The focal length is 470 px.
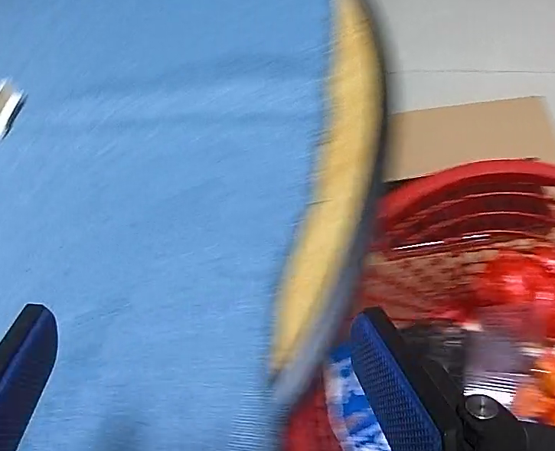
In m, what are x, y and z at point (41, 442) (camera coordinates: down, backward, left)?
(0.098, -0.173, 0.098)

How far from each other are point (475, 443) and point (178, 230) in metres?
0.17

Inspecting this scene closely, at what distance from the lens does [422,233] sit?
27.1 cm

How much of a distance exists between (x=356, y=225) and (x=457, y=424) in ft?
0.42

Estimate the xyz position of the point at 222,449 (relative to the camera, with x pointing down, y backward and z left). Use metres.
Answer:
(0.083, -0.161, 0.017)

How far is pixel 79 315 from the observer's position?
206 millimetres

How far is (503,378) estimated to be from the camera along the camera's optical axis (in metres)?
0.26

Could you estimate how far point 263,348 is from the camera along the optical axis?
179 mm

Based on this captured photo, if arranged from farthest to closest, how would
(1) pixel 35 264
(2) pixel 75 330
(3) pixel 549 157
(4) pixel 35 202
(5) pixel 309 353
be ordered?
(3) pixel 549 157 → (4) pixel 35 202 → (1) pixel 35 264 → (2) pixel 75 330 → (5) pixel 309 353

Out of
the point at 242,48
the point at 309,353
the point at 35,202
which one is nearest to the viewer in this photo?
the point at 309,353

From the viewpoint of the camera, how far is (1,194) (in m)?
0.27

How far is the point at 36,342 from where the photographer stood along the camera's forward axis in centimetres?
9.5

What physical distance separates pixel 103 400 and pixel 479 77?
112.6 centimetres

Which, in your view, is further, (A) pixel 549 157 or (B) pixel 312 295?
(A) pixel 549 157

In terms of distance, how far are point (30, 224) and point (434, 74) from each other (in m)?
1.06

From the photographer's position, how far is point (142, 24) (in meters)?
0.34

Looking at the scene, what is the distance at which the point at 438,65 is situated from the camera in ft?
3.61

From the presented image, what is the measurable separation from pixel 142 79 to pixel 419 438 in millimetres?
281

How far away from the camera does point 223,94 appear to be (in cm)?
26.6

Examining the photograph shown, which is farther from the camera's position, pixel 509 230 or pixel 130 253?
pixel 509 230

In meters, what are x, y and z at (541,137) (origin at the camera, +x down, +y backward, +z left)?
(-0.077, -0.400, -0.259)

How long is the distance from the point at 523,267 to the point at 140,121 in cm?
24.9

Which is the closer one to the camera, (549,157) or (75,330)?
(75,330)
